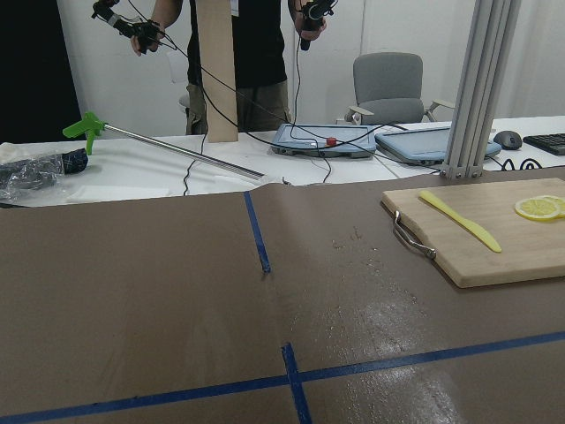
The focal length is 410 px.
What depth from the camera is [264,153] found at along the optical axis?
118.9 centimetres

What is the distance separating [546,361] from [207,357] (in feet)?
1.024

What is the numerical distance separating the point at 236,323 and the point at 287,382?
8.9cm

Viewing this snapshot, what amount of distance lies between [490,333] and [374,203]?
0.963 ft

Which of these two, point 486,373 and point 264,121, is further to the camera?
point 264,121

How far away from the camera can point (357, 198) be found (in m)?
0.678

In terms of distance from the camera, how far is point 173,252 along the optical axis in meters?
0.538

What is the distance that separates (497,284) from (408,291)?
0.107 meters

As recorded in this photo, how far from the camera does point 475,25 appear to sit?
0.616 meters

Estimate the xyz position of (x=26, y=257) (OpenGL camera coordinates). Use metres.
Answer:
(-0.331, -0.055, -0.528)

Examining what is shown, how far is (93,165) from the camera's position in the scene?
1.101 meters

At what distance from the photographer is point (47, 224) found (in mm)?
602

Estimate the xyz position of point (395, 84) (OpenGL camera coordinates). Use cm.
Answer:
(63.8, 74.0, -233.6)

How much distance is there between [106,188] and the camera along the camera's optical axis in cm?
96.1

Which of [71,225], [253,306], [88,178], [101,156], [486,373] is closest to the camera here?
[486,373]

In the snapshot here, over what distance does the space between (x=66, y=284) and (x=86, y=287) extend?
2.7 cm

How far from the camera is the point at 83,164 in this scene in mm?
1057

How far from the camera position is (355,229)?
591 millimetres

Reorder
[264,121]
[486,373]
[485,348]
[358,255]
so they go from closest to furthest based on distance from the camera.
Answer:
1. [486,373]
2. [485,348]
3. [358,255]
4. [264,121]

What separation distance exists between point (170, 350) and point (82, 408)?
0.279 ft

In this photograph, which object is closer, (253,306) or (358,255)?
(253,306)

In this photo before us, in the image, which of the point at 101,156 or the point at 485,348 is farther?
the point at 101,156

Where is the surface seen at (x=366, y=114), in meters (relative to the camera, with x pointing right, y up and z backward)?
(0.429, 0.512, -2.101)
